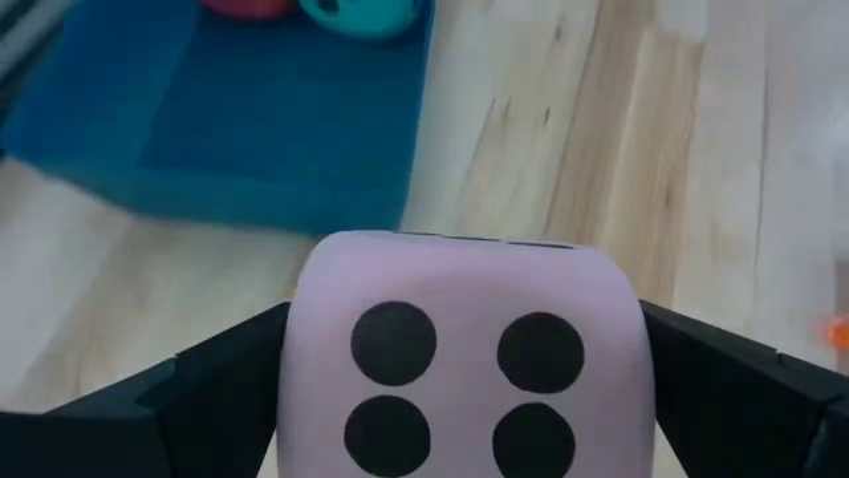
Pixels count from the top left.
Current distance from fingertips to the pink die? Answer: About 2.8 centimetres
